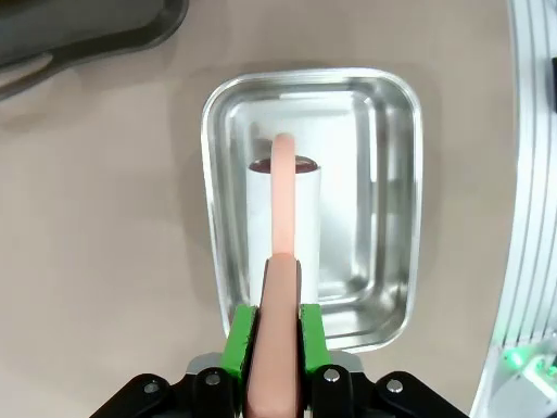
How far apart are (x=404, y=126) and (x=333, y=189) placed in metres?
0.072

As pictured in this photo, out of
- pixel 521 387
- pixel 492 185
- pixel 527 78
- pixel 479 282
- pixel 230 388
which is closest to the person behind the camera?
pixel 230 388

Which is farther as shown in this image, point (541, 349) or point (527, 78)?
point (541, 349)

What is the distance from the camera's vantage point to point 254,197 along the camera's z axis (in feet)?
0.708

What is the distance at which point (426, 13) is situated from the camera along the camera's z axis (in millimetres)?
254

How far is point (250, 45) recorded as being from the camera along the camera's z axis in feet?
0.826

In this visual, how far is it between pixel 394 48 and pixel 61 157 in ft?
0.836

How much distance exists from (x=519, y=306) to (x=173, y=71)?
0.558 meters

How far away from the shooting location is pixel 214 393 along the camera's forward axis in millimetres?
97

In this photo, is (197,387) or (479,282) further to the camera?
(479,282)

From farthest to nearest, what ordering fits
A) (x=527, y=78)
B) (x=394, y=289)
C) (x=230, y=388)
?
(x=527, y=78) → (x=394, y=289) → (x=230, y=388)

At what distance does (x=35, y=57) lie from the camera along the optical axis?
9.15 inches

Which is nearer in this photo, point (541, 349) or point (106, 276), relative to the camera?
point (106, 276)

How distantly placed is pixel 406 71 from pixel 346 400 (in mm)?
239

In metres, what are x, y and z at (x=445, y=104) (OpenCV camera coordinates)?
(0.126, -0.079, 0.273)

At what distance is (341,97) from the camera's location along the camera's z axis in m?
0.261

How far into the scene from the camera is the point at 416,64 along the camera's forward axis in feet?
0.864

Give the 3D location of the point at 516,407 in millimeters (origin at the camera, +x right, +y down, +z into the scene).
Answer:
(381, 311, 491)

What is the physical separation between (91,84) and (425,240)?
0.278 m

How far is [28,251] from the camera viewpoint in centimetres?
27.5

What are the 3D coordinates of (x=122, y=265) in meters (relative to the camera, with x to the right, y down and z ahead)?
(-0.120, 0.043, 0.285)

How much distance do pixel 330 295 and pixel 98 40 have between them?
0.254 m

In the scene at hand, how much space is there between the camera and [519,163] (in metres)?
0.449
